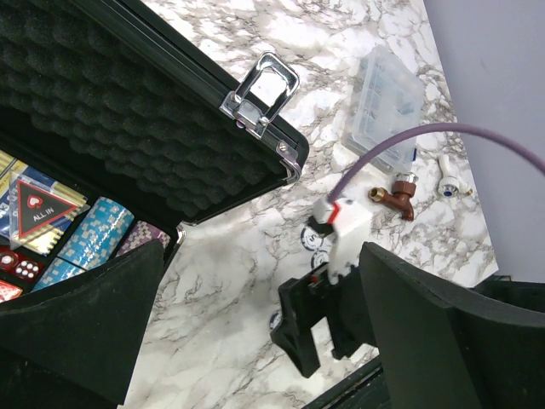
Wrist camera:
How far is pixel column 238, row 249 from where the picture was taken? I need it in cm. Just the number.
43.8

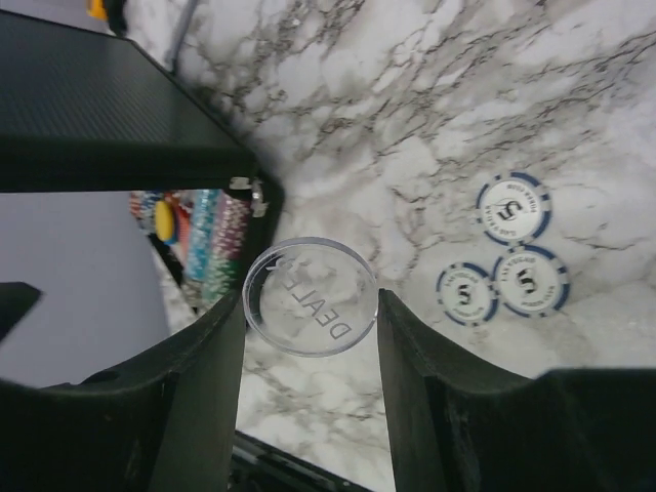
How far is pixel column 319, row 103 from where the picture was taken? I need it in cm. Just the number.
31.7

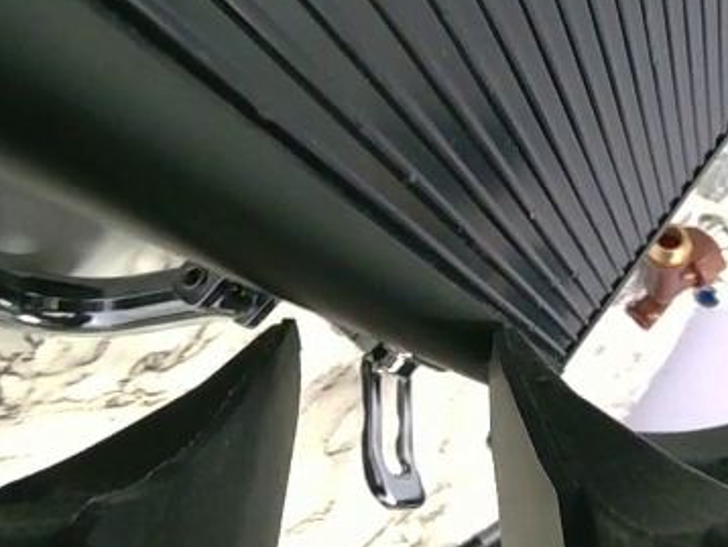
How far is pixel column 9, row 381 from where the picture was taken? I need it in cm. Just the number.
15.8

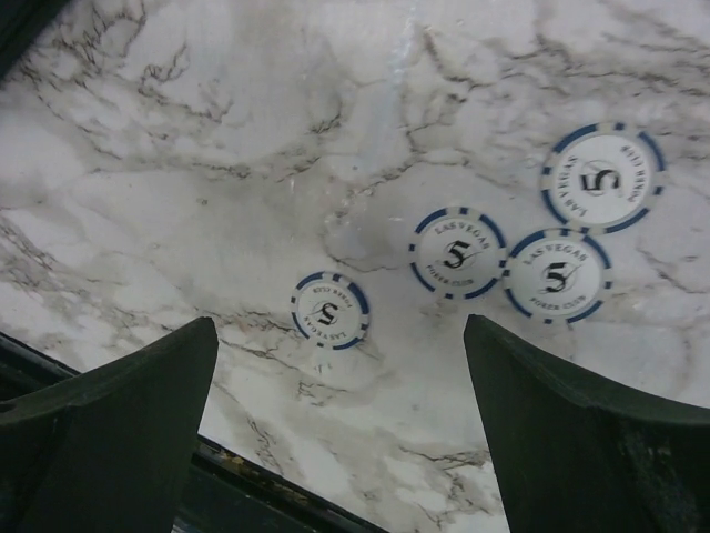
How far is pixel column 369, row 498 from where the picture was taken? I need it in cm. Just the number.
24.4

